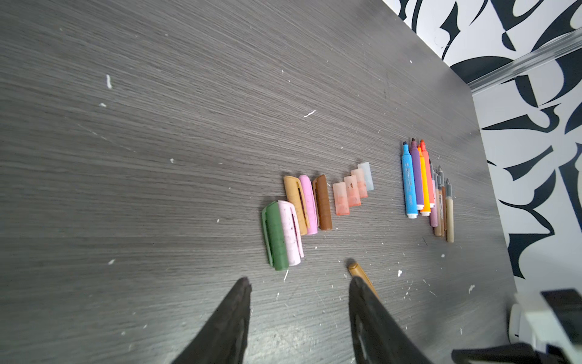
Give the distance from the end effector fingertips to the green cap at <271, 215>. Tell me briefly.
3.9 inches from the fingertips.
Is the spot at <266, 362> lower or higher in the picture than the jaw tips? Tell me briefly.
The spot at <266, 362> is lower in the picture.
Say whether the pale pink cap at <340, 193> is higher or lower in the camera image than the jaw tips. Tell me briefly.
The pale pink cap at <340, 193> is higher in the camera image.
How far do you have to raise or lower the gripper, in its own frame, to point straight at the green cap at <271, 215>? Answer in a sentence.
You'd move 1.2 inches down.
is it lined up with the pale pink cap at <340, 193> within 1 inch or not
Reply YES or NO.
NO.
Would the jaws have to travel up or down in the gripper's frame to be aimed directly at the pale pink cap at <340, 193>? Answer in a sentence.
The gripper should go down.
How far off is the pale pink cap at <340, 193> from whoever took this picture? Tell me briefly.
Depth: 9.6 inches.
